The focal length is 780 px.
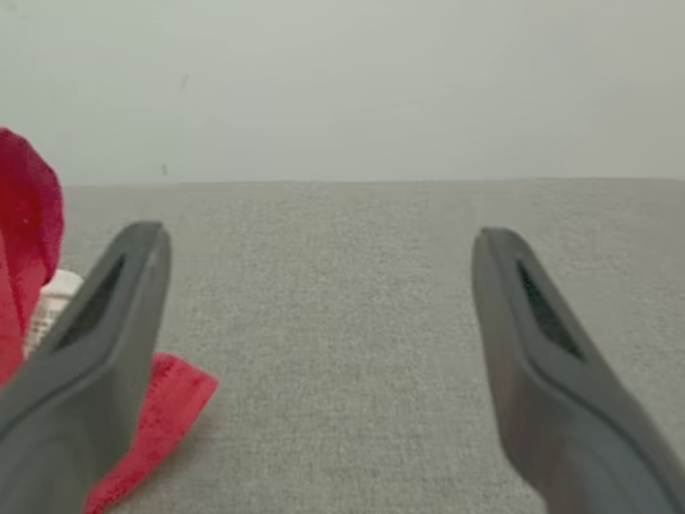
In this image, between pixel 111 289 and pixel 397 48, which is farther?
pixel 397 48

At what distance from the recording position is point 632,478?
0.246 feet

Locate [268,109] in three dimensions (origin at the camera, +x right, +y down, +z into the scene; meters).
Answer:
(-0.070, -0.137, 0.717)

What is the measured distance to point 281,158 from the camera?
2.435 feet

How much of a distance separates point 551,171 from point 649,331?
0.429 meters

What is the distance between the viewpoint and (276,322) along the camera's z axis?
0.345m

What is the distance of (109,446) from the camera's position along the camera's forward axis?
0.090m

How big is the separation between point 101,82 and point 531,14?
396 millimetres

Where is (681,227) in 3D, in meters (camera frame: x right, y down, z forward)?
(0.190, -0.017, 0.445)

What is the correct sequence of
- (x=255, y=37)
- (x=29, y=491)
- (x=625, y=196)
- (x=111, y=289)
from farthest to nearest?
(x=255, y=37), (x=625, y=196), (x=111, y=289), (x=29, y=491)

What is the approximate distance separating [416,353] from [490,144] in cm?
45.4

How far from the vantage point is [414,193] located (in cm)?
47.4

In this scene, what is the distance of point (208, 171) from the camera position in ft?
2.446

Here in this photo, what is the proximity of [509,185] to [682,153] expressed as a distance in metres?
0.361

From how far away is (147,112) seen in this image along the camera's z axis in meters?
0.714

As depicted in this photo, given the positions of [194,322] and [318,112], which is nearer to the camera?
[194,322]

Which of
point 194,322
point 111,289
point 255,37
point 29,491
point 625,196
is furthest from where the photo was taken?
point 255,37

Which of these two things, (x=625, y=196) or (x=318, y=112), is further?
(x=318, y=112)

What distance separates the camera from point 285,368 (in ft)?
1.047

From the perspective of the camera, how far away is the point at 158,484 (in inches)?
10.66

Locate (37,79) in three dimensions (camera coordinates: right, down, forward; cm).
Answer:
(-28.1, -16.1, 69.2)

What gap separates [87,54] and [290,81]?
18.5 centimetres
